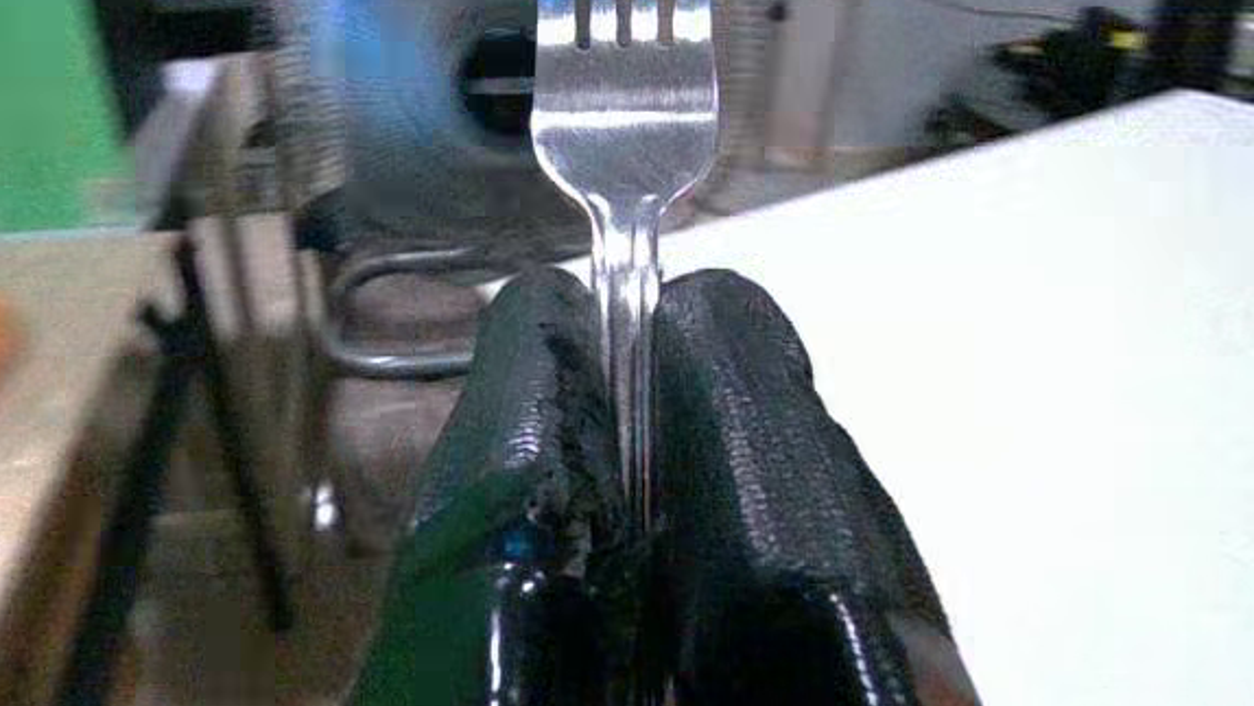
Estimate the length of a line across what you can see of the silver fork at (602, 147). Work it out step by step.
Physical size ≈ 2.2 cm
Opposite edges: (534, 144), (713, 153)
Size in the image = √((713 − 534)² + (153 − 144)²) = 179 px
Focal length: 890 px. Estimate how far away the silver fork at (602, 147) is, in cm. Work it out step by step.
Depth = focal length × physical size / size in the image = 890 × 2.2 / 179 = 10.9 cm
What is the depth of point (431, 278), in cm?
89.1
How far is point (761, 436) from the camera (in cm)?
6.6
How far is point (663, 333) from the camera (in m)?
0.086
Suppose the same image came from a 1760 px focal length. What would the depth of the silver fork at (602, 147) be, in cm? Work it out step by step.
Depth = focal length × physical size / size in the image = 1760 × 2.2 / 179 = 21.6 cm
